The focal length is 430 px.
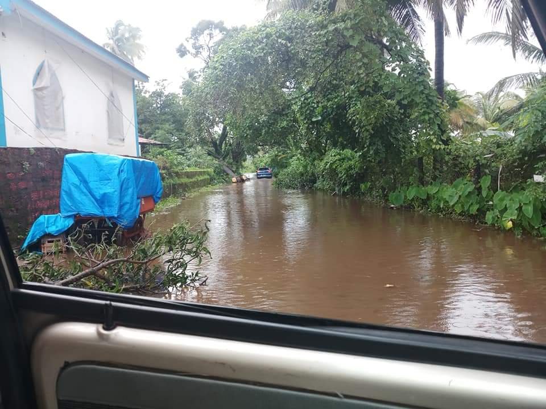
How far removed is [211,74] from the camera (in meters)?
10.8

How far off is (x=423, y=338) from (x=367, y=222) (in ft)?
31.2

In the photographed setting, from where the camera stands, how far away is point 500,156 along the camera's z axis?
8867 mm

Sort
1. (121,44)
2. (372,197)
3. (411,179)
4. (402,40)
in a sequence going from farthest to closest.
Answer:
(121,44) → (372,197) → (411,179) → (402,40)

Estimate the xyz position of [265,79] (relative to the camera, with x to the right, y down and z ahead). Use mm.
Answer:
(-184, -3255, 11133)

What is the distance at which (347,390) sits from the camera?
3.59ft

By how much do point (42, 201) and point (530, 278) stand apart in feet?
25.2

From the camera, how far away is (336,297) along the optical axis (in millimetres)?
4949

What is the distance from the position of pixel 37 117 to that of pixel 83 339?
28.6ft

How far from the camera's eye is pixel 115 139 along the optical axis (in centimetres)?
1205

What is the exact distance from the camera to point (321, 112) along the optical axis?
1298 centimetres

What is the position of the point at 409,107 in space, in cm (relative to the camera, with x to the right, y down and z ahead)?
(381, -270, 1195)

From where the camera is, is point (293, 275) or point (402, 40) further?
point (402, 40)

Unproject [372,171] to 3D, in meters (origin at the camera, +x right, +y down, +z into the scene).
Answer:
(3.45, -1.15, 14.83)

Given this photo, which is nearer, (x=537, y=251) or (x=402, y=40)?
(x=537, y=251)

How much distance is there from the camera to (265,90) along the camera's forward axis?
454 inches

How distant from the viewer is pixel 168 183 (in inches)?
715

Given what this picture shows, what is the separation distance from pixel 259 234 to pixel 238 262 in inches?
101

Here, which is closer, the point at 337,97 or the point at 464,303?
the point at 464,303

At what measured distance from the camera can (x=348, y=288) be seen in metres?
5.30

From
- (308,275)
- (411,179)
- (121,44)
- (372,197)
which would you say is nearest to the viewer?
(308,275)

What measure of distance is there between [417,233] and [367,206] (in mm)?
5160

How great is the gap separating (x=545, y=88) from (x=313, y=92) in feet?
21.9
